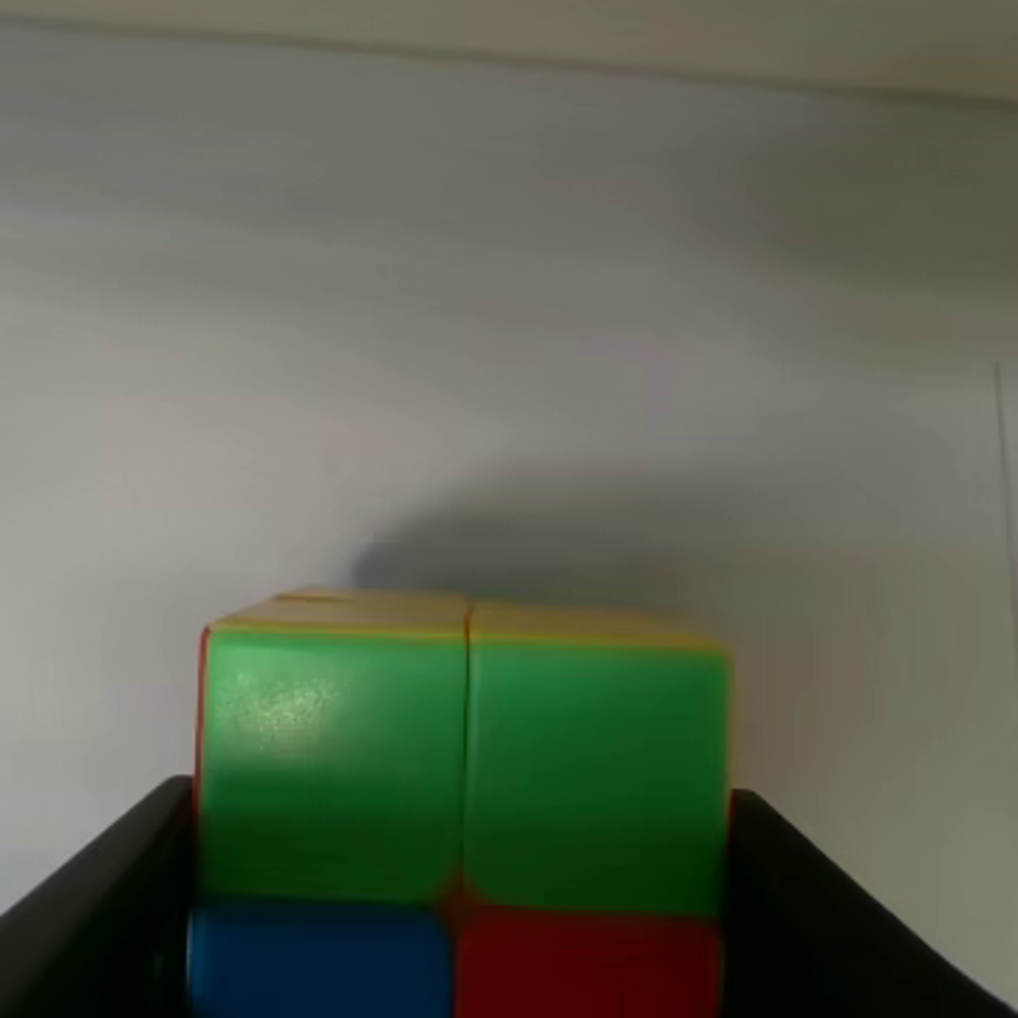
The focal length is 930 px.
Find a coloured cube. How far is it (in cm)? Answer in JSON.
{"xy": [598, 682], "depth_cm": 8.7}
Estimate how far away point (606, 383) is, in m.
0.185
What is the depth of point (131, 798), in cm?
16.2
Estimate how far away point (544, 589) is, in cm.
17.6
